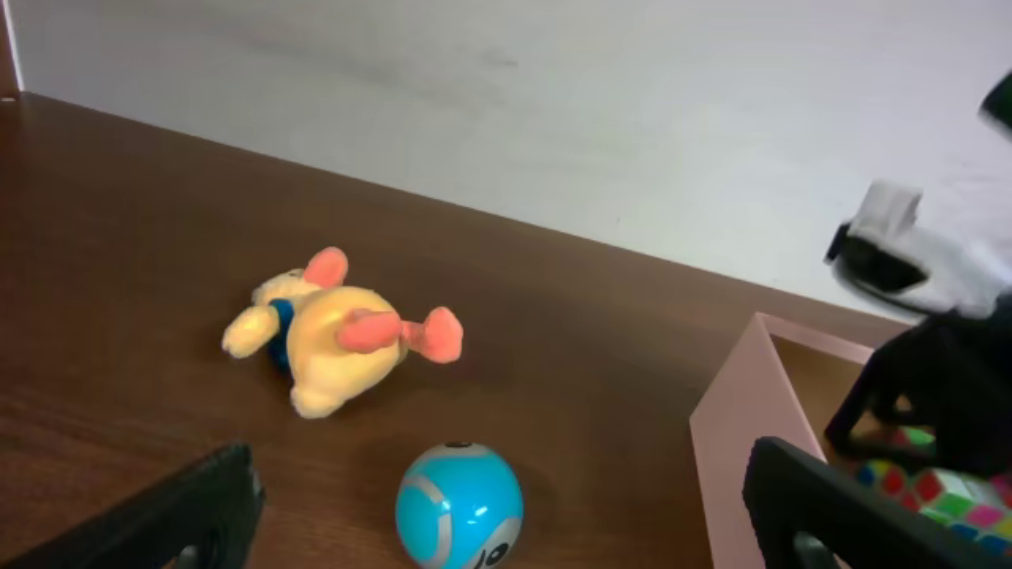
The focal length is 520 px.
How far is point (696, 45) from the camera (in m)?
0.52
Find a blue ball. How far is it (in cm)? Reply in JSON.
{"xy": [459, 495], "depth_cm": 21.6}
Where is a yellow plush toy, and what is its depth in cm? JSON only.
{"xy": [332, 331], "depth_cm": 27.7}
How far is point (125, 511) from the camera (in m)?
0.07
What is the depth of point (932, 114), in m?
0.54
